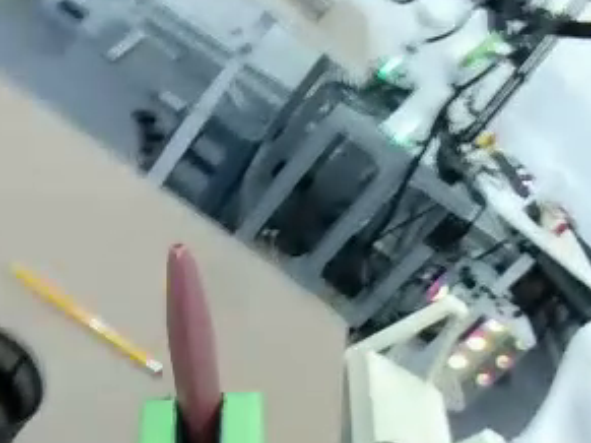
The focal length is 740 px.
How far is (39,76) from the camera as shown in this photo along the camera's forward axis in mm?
2958

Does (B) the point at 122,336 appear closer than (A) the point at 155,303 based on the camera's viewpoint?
Yes

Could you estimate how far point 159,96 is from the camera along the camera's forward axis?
11.575ft

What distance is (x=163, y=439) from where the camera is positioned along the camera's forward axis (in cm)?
13.1

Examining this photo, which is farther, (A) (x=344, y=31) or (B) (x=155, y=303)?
(A) (x=344, y=31)

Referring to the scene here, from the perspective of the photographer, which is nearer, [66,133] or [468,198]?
[66,133]

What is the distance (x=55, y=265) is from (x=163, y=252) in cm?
15.9

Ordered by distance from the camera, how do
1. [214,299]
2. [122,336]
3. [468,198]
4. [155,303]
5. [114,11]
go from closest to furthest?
[122,336] < [155,303] < [214,299] < [468,198] < [114,11]

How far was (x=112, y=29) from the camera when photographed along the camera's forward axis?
140.45 inches

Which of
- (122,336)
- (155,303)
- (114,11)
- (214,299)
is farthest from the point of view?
(114,11)

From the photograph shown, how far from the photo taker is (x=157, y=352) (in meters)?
0.701

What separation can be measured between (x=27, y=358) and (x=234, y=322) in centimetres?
37.9

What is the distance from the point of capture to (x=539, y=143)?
2579 millimetres

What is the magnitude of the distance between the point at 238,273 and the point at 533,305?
9.780 feet

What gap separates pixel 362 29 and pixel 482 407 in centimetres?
174.6

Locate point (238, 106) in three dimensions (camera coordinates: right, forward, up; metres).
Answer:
(-0.278, 3.669, 0.576)

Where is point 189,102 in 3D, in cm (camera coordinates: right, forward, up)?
(-52.7, 368.4, 60.4)

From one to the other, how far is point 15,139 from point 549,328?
3891 mm

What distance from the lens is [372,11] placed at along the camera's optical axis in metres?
3.739

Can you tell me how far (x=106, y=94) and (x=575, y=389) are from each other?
2775mm

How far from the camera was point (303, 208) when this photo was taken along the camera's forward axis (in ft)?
9.693

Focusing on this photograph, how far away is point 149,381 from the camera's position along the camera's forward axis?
2.172 feet

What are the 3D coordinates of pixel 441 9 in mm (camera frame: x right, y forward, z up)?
(629, 2993, 887)
